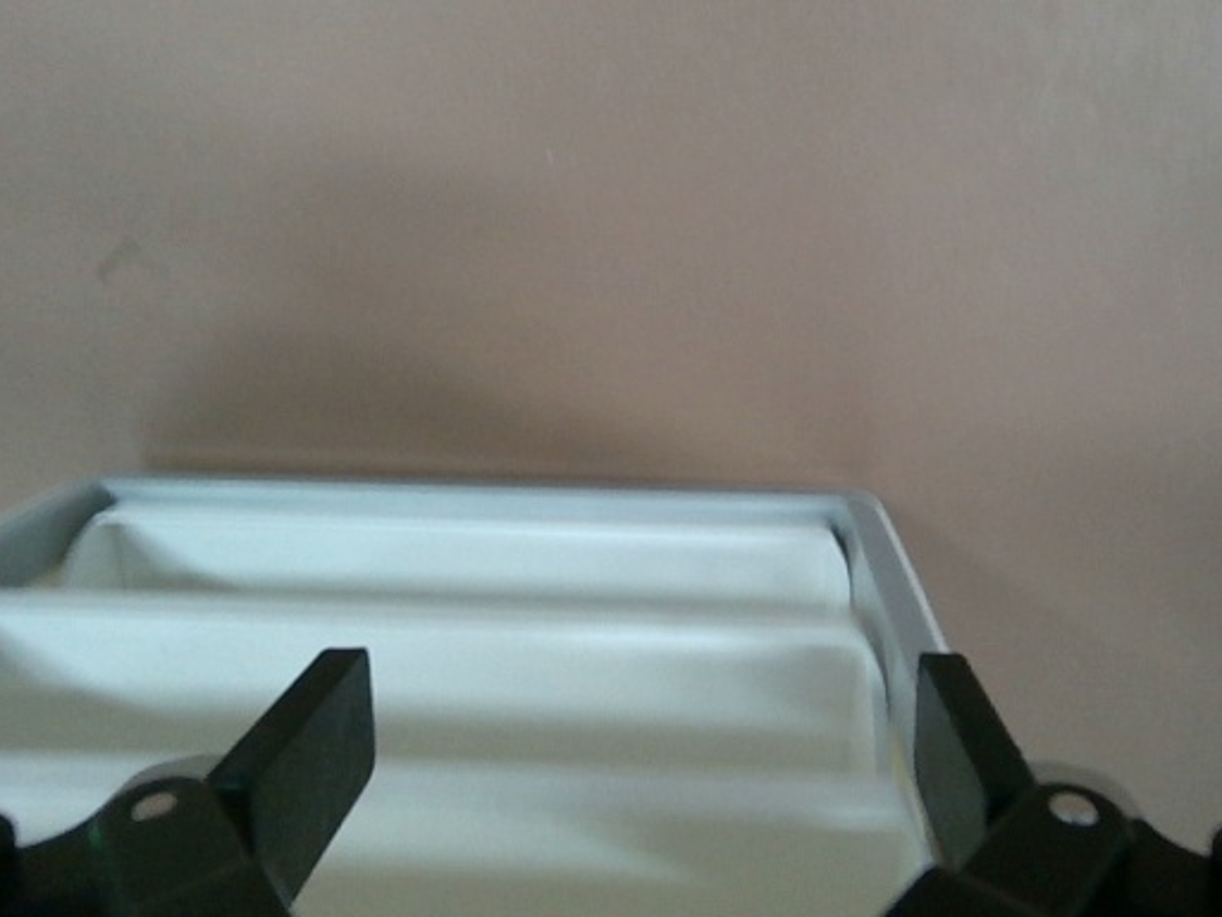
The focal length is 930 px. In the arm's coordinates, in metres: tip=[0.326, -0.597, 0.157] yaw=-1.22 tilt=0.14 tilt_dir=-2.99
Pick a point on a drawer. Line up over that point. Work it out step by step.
Drawer: pixel (468, 679)
Where the gripper would land: (685, 423)
Gap right in the image ~ -0.055 m
Gap up in the image ~ -0.044 m
Image right, in the arm's axes = (cos(yaw), sin(yaw)) = (cos(-1.22), sin(-1.22)) = (0.344, -0.939)
Image up, in the arm's axes = (-sin(yaw), cos(yaw)) = (0.939, 0.344)
Move = gap right * image right + gap up * image up = -0.055 * (0.344, -0.939) + (-0.044) * (0.939, 0.344) = (-0.060, 0.037) m
Target = tip + move = (0.326, -0.597) + (-0.060, 0.037) = (0.266, -0.560) m
Length of the move = sqrt((-0.060)**2 + 0.037**2) = 0.070 m
Already lined up (within 0.02 m)? 0.070 >= 0.02, so no
